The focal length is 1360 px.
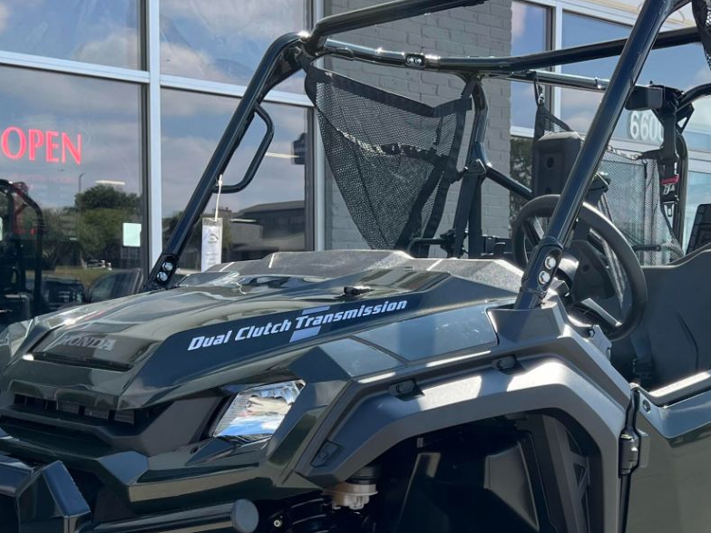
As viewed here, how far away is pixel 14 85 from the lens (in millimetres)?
7892

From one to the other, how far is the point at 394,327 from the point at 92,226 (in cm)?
557

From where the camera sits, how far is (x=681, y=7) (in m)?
3.28

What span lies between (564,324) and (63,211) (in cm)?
551

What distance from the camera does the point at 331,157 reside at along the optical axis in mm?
4707

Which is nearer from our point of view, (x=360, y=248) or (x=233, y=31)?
(x=360, y=248)

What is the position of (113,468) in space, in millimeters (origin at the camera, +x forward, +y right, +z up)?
(2700, -470, -396)

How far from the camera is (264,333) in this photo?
282 centimetres

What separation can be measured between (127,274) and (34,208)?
12.4ft

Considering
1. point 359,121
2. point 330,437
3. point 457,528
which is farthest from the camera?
point 359,121

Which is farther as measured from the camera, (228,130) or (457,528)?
(228,130)

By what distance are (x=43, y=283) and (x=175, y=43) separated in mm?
1737

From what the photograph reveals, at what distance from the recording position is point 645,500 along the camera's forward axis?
9.93ft

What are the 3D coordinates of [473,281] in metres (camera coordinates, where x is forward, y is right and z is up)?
(3.08, 0.27, -0.03)

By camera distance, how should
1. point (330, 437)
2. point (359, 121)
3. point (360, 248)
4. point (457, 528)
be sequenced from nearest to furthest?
1. point (330, 437)
2. point (457, 528)
3. point (360, 248)
4. point (359, 121)

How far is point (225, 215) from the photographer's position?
8701 mm

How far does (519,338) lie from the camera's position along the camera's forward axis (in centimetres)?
284

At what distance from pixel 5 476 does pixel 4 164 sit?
5.21 meters

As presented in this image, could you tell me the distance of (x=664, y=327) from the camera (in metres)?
4.20

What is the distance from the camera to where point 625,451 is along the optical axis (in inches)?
115

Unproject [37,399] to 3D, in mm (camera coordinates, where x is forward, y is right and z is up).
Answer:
(3099, -701, -299)

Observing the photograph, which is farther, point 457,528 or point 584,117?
point 584,117

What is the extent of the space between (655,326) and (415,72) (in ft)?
3.92
